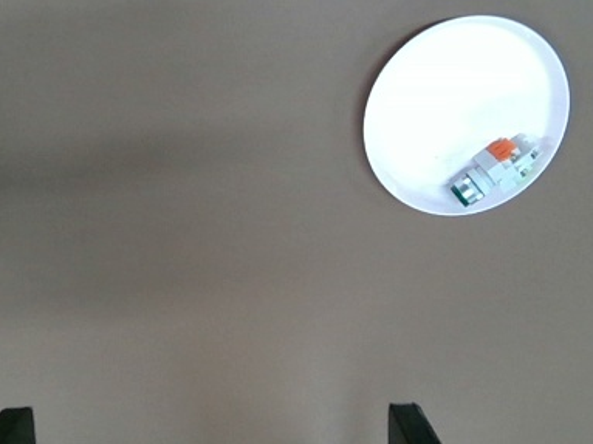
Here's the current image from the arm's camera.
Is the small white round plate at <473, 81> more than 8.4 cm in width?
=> Yep
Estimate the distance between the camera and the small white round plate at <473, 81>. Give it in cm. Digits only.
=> 53.5
